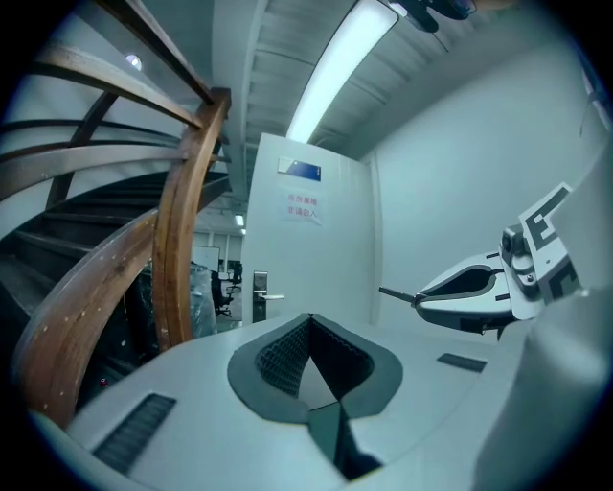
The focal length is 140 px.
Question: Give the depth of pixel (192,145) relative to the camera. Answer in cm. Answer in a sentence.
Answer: Relative to the camera, pixel (192,145) sits at a depth of 54.1 centimeters.

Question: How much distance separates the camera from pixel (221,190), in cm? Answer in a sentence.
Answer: From the lens, pixel (221,190) is about 159.9 centimeters away.

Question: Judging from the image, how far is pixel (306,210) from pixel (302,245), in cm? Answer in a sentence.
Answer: A string stretched from pixel (306,210) to pixel (302,245) would measure 21.5 centimeters.

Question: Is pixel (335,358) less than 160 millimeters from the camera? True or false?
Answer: true

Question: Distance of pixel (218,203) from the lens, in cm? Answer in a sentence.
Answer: Pixel (218,203) appears at a camera distance of 291.1 centimeters.

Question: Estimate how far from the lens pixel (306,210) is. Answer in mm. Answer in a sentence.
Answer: The estimated depth of pixel (306,210) from the camera is 851 millimeters.

